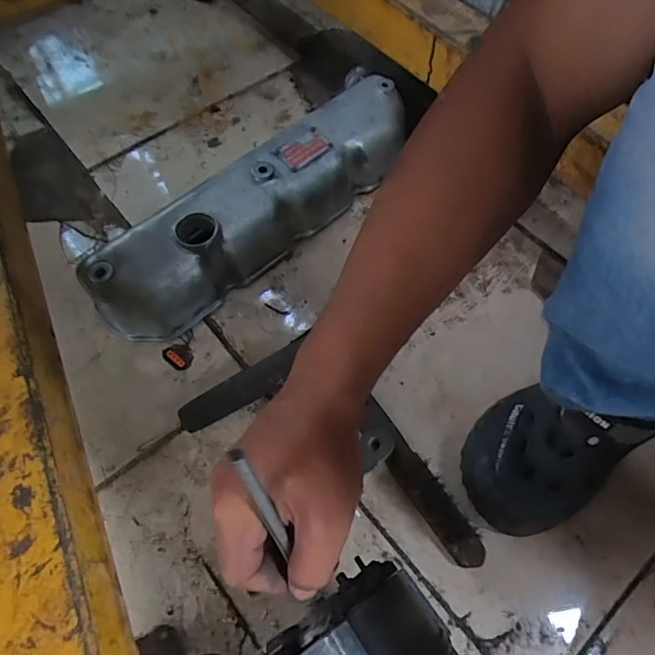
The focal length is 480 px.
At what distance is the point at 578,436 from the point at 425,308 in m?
0.239

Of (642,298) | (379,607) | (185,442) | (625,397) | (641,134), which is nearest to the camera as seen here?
(641,134)

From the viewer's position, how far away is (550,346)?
41.4cm

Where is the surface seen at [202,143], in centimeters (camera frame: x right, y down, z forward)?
(-18.4, -27.0, 70.5)

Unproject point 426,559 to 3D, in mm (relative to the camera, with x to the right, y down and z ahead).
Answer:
(95, 223, 462)

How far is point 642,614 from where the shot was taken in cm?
44.2

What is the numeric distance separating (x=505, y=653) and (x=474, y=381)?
265 mm

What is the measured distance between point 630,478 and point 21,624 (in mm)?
539

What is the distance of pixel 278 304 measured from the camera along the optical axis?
23.18 inches

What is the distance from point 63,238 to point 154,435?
0.292m

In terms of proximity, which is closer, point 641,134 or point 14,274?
point 641,134

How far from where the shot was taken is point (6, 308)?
38.2 cm

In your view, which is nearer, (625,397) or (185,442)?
(625,397)

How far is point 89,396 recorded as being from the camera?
0.519 metres

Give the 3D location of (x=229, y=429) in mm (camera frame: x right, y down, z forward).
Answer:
(-106, 110, 517)

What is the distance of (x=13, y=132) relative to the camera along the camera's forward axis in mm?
700

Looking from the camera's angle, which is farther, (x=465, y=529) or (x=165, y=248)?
(x=165, y=248)

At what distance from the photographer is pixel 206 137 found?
2.339ft

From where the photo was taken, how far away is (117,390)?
0.527m

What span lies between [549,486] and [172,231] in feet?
1.505

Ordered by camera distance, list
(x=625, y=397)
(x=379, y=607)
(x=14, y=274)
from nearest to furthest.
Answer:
(x=379, y=607) < (x=625, y=397) < (x=14, y=274)

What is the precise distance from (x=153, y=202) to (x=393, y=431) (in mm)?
443

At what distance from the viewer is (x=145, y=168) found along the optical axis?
66.7 centimetres
